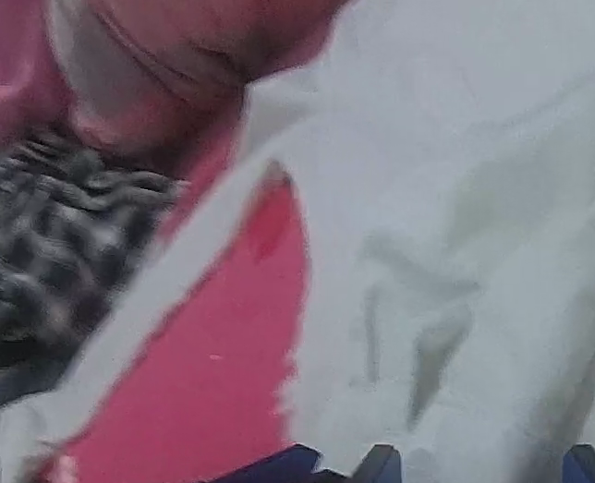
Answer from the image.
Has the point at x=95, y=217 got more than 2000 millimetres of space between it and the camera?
No
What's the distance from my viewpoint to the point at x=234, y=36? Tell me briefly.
Somewhere near 621 millimetres.
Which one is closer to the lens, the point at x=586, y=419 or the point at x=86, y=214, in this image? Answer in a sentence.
I'd say the point at x=586, y=419.
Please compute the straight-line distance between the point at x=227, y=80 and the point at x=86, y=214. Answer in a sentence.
My estimate is 184 millimetres.
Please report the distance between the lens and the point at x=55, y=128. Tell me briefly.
Approximately 684 millimetres.
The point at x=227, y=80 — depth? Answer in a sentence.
It's 643 millimetres away.
